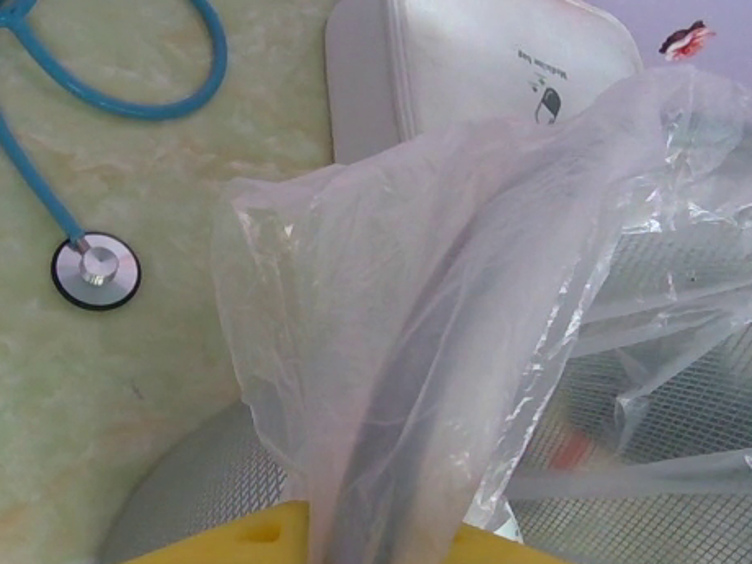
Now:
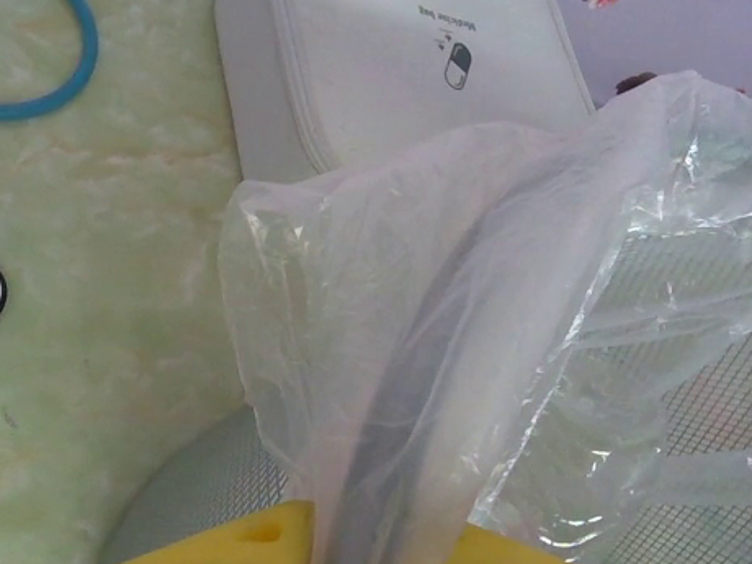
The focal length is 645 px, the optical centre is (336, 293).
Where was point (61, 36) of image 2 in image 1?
[195, 48]
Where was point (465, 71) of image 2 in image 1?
[553, 114]
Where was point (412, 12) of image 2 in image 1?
[512, 55]
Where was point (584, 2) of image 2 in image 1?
[662, 54]
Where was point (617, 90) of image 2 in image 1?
hidden
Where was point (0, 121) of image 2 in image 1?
[141, 121]
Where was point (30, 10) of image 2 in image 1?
[170, 23]
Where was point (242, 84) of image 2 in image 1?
[354, 105]
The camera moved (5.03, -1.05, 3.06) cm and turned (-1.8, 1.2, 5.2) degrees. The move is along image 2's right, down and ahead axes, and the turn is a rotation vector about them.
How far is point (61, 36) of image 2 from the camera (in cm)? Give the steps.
Match in image 1: (195, 48)
Lens distortion: small
Without the rotation = (195, 48) rotated by (1.8, -1.2, -5.2) degrees = (156, 38)
Parallax in x = 156 − 61 = 95 px
Pixels from centre = 156 − 336 = -180 px
Depth = (focal length × move right − pixels from centre × move ahead) ÷ parallax = (645 × 5.03 − (-180) × 3.06) ÷ 95 = (3244.35 − (-550.8)) ÷ 95 = 3795.15 ÷ 95 = 39.9 cm
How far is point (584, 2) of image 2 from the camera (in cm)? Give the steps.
Match in image 1: (662, 54)
Lens distortion: small
Without the rotation = (662, 54) rotated by (1.8, -1.2, -5.2) degrees = (625, 5)
Parallax in x = 625 − 584 = 41 px
Pixels from centre = 625 − 336 = 289 px
Depth = (focal length × move right − pixels from centre × move ahead) ÷ parallax = (645 × 5.03 − 289 × 3.06) ÷ 41 = (3244.35 − 884.34) ÷ 41 = 2360.01 ÷ 41 = 57.6 cm
